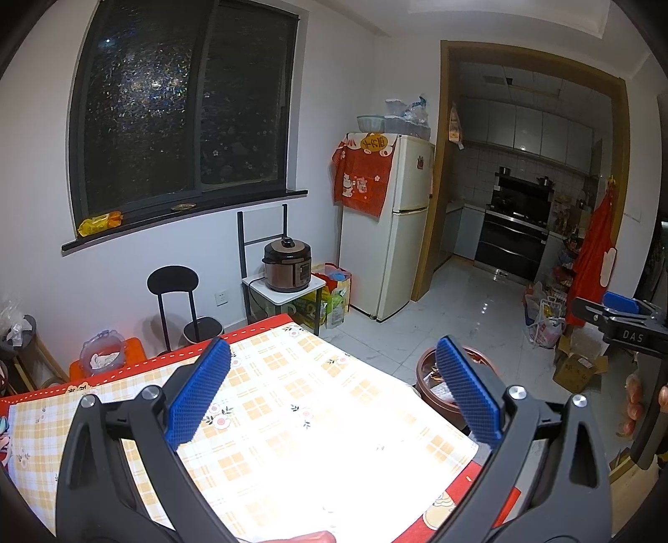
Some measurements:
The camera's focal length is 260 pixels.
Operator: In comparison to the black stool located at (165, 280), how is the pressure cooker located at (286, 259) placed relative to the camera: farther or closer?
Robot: Farther.
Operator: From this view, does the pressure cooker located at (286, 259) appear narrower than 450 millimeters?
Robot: Yes.
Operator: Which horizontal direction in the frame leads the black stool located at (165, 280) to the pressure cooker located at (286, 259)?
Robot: Right.
